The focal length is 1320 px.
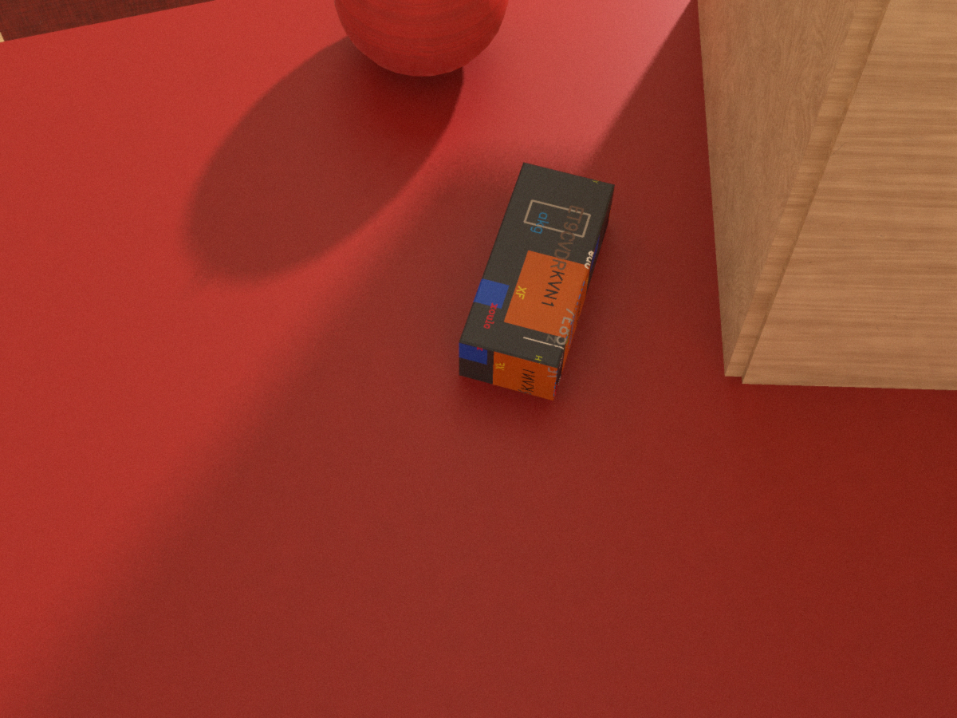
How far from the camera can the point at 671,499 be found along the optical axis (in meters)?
0.538

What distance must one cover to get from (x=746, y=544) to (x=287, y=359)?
0.682 feet

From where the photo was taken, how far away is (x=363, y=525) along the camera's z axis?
53.1 cm

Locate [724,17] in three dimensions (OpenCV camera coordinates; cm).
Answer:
(11.1, -15.4, 59.4)

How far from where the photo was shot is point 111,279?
588 mm

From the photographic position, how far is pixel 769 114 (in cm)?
49.1

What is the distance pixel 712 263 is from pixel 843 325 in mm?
89

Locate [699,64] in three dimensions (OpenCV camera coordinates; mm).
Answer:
(109, -146, 654)

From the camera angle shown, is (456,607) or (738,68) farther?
(738,68)

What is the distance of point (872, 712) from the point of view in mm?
496

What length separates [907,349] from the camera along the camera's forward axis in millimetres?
536

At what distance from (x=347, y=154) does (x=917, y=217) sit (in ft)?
0.904

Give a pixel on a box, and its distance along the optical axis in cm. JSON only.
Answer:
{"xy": [536, 282], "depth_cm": 55.4}

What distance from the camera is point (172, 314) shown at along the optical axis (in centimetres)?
57.9

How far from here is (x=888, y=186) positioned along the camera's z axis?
443mm

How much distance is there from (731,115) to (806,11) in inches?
5.19

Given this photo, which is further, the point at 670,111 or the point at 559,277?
the point at 670,111

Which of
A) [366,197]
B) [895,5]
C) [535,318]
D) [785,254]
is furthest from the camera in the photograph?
[366,197]
